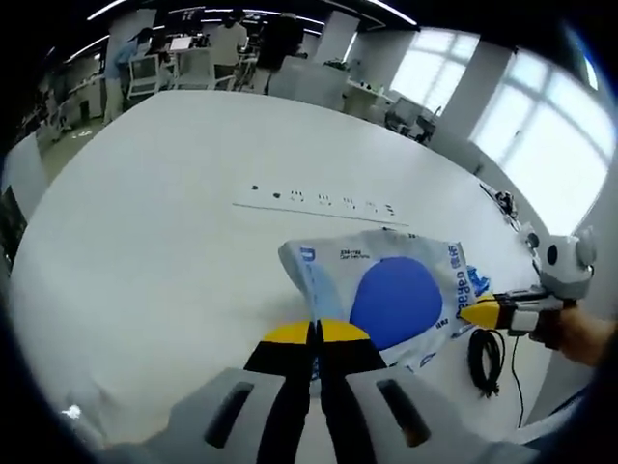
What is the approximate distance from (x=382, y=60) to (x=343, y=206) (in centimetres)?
524.9

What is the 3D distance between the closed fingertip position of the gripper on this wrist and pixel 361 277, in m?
0.041

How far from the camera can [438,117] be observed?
89.08 inches

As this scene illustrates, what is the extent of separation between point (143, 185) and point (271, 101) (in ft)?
1.759

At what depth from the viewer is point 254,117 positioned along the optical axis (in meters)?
0.448

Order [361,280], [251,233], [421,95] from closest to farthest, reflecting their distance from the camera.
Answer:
1. [361,280]
2. [251,233]
3. [421,95]

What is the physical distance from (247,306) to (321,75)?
1.418 metres

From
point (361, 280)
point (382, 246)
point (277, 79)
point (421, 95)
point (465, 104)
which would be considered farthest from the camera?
point (421, 95)

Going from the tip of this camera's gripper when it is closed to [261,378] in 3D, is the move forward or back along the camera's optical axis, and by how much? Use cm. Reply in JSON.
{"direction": "back", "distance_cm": 6.6}

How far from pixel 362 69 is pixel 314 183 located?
5.843 metres

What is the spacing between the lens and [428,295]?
0.494 feet

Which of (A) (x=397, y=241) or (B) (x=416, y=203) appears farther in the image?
(B) (x=416, y=203)

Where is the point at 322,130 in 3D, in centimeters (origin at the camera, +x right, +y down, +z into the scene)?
(1.7, -27.1, 50.6)

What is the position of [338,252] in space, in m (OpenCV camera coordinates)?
(0.016, 0.015, 0.138)

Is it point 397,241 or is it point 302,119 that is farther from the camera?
point 302,119

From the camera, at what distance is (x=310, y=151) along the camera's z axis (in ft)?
1.299

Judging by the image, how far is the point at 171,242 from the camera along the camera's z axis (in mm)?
180

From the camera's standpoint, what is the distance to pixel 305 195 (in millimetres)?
296

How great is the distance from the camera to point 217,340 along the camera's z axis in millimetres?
139

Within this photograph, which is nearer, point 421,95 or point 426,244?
point 426,244

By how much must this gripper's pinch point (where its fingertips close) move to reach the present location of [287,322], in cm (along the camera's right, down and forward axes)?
(-2.3, 3.3, 4.7)

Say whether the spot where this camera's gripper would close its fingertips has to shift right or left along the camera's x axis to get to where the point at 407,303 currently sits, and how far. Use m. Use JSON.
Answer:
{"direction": "right", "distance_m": 0.073}

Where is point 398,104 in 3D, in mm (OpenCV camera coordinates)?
(1179, -1787, 2339)

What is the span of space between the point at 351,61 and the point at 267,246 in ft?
20.193

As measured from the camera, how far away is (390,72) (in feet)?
10.539

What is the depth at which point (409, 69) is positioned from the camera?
269.4 cm

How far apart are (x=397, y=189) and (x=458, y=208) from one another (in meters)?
0.261
